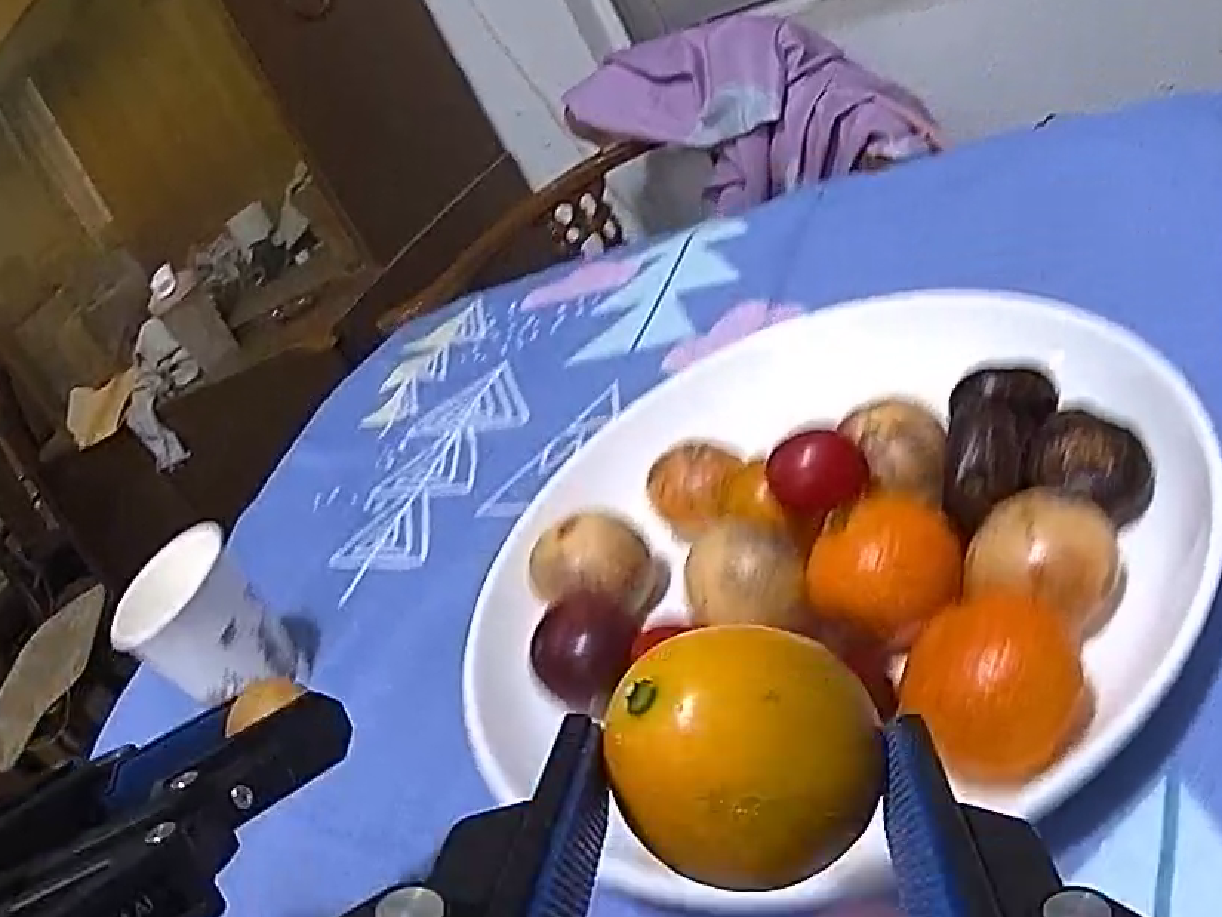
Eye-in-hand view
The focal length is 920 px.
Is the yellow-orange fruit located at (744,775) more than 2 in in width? no
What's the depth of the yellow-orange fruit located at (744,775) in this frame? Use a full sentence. The yellow-orange fruit located at (744,775) appears at a camera distance of 0.106 m.
